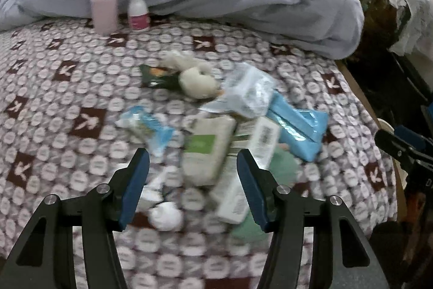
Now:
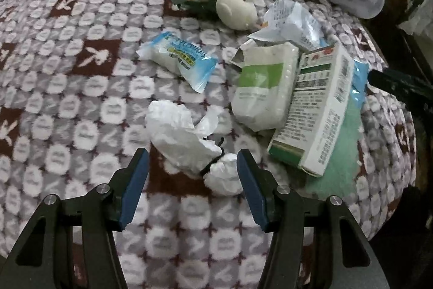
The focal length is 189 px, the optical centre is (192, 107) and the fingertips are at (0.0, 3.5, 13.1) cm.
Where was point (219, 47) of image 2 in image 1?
[181, 116]
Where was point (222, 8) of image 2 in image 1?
[181, 83]
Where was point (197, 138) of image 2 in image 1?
[150, 189]
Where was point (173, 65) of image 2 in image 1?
[141, 135]
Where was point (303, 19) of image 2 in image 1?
[253, 85]
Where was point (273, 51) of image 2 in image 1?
[213, 123]
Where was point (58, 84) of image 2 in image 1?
[60, 141]
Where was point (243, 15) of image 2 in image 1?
[200, 88]
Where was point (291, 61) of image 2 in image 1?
[223, 132]
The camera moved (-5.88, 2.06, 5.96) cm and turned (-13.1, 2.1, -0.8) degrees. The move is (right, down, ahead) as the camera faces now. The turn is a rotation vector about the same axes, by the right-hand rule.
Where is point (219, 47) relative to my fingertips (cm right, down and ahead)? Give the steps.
Same point in image 1: (181, 116)
Lens distortion: small
Without the rotation = (181, 116) rotated by (13.1, -2.1, 0.8) degrees = (174, 72)
Parallax in x = 174 − 219 = -45 px
Pixels from centre = 174 − 192 = -18 px
Depth = (focal length × move right − pixels from centre × move ahead) ÷ parallax = (189 × (-5.88) − (-18) × 5.96) ÷ (-45) = (-1111.32 − (-107.28)) ÷ (-45) = -1004.04 ÷ (-45) = 22.3 cm
Right of the camera ≈ 3.2 cm
Down from the camera ≈ -7.4 cm
Offset = (right, down, depth) − fingertips = (3.2, -7.4, 22.3) − (0.0, 3.5, 13.1) = (3.2, -10.9, 9.2) cm
Would the fingertips close on that exact spot? no
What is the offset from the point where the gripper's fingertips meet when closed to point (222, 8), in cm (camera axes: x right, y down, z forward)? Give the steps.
Same point in image 1: (181, 83)
Lens distortion: large, but it mostly cancels out here
Without the rotation = (181, 83) rotated by (13.1, -2.1, 0.8) degrees = (174, 37)
Parallax in x = 174 − 222 = -48 px
Pixels from centre = 174 − 192 = -18 px
Depth = (focal length × move right − pixels from centre × move ahead) ÷ parallax = (189 × (-5.88) − (-18) × 5.96) ÷ (-48) = (-1111.32 − (-107.28)) ÷ (-48) = -1004.04 ÷ (-48) = 20.9 cm
Right of the camera ≈ 3.6 cm
Down from the camera ≈ -12.3 cm
Offset = (right, down, depth) − fingertips = (3.6, -12.3, 20.9) − (0.0, 3.5, 13.1) = (3.6, -15.8, 7.8) cm
Would the fingertips close on that exact spot? no
